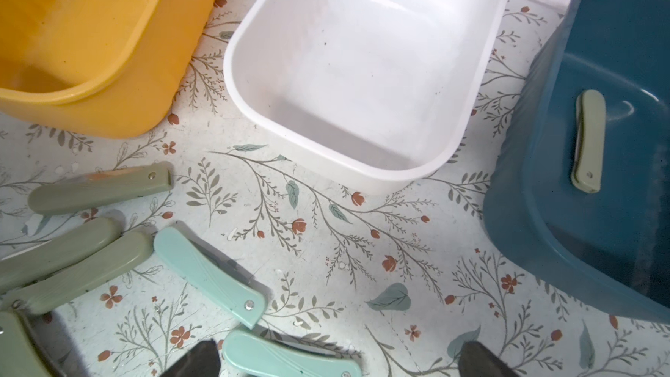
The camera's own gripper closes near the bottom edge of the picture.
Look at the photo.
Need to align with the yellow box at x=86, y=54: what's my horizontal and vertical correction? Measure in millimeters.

238 mm left, 105 mm up.

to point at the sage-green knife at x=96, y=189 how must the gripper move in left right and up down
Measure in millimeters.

190 mm left, 15 mm up.

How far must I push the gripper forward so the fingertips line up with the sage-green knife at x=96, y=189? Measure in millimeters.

120 mm.

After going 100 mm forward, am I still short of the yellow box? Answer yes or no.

Yes.

